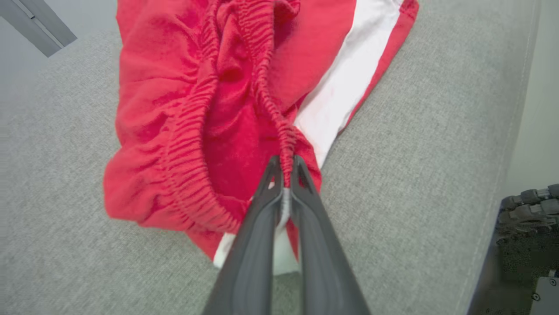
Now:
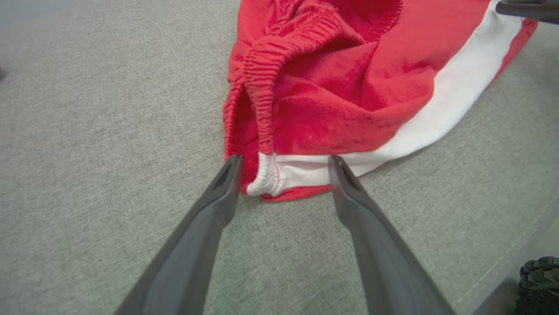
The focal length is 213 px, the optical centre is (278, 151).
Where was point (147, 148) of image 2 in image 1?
out of view
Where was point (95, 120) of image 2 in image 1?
out of view
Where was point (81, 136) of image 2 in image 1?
out of view
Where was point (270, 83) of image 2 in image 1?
moved
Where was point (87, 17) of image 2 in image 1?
out of view
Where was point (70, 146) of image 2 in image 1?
out of view
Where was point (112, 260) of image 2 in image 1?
out of view
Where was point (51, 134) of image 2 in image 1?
out of view
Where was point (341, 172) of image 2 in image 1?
on the gripper
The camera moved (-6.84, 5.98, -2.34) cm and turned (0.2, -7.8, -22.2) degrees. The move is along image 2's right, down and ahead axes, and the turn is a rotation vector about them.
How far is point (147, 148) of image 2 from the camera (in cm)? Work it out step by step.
Match in image 1: out of view, so can't triangulate
Estimated depth ≈ 12.0 cm
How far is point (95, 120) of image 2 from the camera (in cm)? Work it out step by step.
Match in image 1: out of view, so can't triangulate
Estimated depth ≈ 13.0 cm
